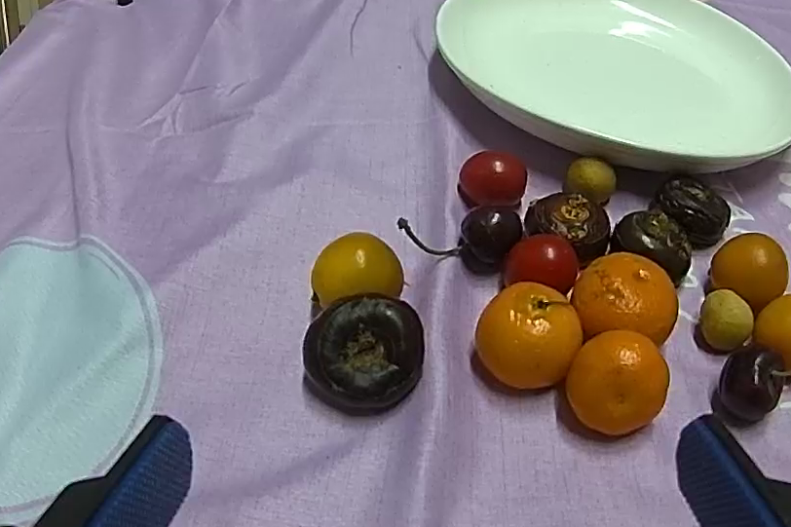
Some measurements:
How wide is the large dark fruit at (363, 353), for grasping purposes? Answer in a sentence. The physical width of the large dark fruit at (363, 353) comes out to 44mm.
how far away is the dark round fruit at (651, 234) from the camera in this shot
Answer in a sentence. The range from the camera to the dark round fruit at (651, 234) is 258mm.
